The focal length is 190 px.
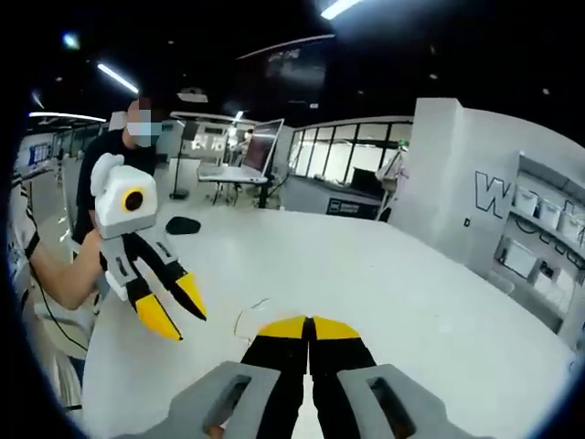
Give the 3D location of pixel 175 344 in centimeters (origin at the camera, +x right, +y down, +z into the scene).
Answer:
(-15.9, 14.4, 16.6)

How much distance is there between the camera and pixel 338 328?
9.3cm

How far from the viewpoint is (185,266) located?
1.052 feet

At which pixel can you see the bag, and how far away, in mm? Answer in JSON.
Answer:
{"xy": [249, 315], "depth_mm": 259}

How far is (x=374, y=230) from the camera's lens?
966 millimetres

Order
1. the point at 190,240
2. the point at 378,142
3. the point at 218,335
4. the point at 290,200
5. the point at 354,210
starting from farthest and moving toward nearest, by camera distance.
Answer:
the point at 378,142 → the point at 290,200 → the point at 354,210 → the point at 190,240 → the point at 218,335

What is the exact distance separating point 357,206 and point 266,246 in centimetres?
227.7

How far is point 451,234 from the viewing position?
206.7 cm

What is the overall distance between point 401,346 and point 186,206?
0.789m

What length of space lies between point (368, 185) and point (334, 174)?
1520 millimetres

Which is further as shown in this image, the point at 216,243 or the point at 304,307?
the point at 216,243

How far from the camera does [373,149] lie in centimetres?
381.3

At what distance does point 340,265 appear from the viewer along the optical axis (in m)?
0.490

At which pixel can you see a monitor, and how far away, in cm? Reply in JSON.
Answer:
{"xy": [260, 146], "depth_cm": 78.2}

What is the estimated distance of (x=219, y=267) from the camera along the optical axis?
35.6 cm

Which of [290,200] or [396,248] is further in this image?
[290,200]

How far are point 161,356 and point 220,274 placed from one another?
0.671 ft

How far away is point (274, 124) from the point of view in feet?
2.355

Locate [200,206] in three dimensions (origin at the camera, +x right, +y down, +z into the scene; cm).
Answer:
(-40.9, -8.6, 68.8)
